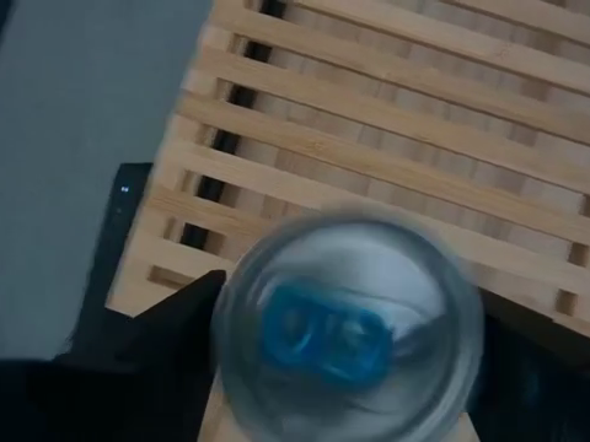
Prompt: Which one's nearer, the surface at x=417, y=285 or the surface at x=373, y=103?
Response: the surface at x=417, y=285

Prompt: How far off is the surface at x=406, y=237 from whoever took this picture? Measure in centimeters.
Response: about 8.5 cm

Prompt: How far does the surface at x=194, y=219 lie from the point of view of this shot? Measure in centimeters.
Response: about 20.9 cm

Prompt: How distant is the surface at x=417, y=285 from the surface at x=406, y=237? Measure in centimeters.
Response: about 1.1 cm

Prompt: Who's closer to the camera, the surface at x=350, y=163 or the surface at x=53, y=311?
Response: the surface at x=350, y=163

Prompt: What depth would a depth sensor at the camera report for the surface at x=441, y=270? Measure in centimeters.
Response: about 8.2 cm

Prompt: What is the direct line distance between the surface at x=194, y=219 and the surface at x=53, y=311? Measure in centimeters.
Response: about 120.7 cm

